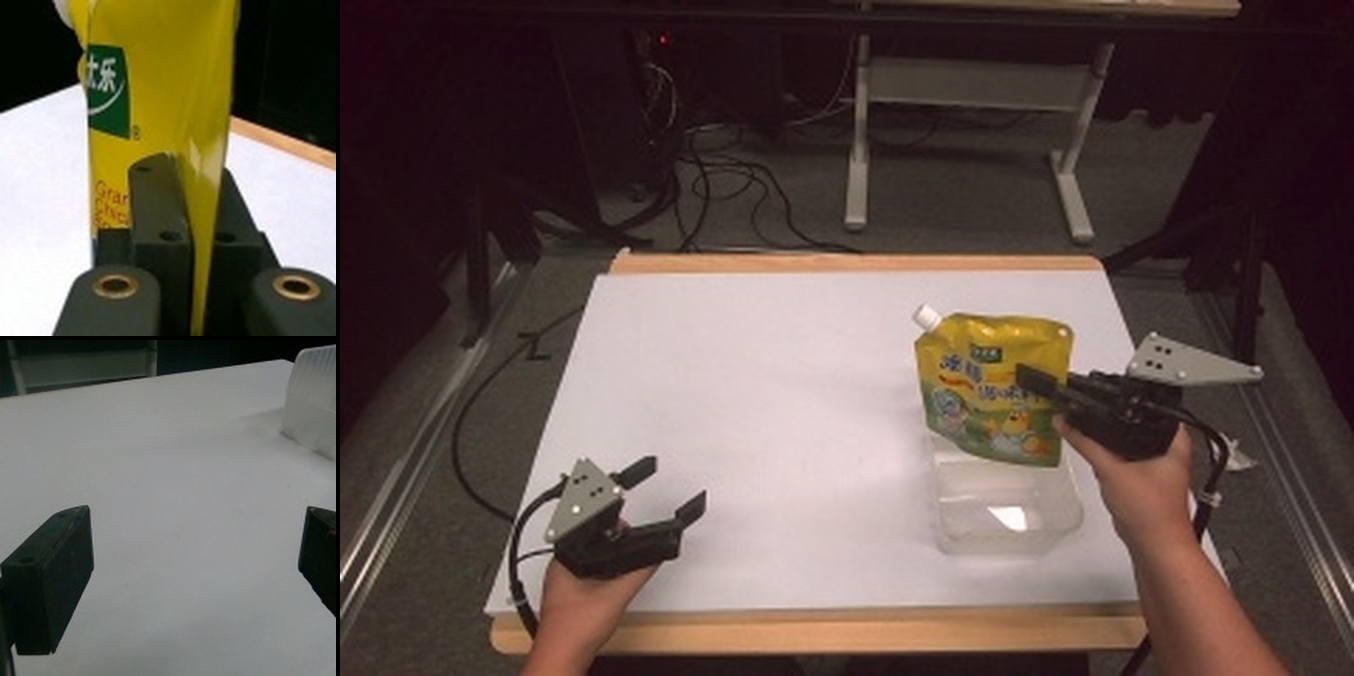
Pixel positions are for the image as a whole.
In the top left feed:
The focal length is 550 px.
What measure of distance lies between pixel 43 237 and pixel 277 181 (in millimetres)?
212

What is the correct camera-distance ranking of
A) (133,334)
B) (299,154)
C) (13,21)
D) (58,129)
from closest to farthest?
(133,334)
(299,154)
(58,129)
(13,21)

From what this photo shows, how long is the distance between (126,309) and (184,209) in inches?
1.13

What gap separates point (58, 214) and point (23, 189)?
0.202 ft

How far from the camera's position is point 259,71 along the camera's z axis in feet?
5.135

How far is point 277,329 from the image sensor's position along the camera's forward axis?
0.066 meters

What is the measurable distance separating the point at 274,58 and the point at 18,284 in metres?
1.276

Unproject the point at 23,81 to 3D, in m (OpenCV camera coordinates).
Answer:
(-0.311, -0.185, 1.154)

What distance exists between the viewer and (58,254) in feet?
1.395

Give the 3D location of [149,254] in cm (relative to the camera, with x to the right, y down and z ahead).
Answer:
(-0.3, 1.3, 8.2)

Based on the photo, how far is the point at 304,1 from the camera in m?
1.472

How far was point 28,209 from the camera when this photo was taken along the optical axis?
482 mm

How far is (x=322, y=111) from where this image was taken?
1639mm

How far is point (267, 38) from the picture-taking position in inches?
59.91

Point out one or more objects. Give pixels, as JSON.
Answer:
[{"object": "pouch", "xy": [166, 41]}]

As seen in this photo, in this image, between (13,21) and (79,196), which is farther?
(13,21)

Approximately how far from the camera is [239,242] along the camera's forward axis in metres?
0.084

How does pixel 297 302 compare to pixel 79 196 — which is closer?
pixel 297 302
